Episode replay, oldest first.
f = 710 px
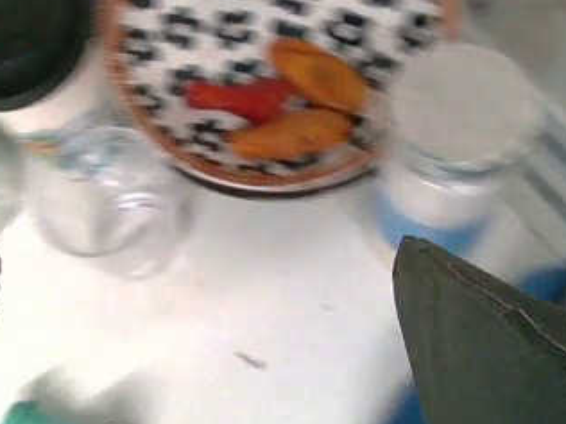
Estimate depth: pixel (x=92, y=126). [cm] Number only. 40.5
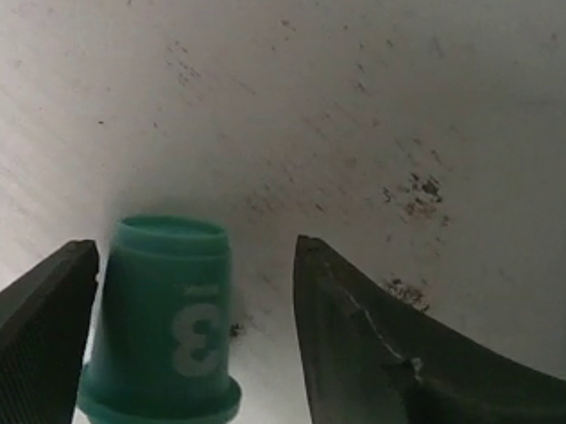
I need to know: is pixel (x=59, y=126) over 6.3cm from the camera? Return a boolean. true
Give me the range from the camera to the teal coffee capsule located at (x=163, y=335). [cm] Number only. 13.6
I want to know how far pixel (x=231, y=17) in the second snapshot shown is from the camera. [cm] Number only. 14.7
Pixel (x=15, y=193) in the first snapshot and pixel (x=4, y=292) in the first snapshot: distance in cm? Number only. 6.2
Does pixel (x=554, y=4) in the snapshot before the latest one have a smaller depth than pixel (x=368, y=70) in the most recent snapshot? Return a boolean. false
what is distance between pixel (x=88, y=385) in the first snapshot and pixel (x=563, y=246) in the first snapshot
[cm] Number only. 28.0
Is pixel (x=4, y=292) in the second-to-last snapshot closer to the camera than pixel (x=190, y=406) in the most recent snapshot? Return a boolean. false
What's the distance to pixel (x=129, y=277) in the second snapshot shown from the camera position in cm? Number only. 13.6
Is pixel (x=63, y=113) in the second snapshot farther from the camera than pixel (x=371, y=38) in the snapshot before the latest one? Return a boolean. false
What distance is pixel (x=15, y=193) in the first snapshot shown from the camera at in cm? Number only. 43.0
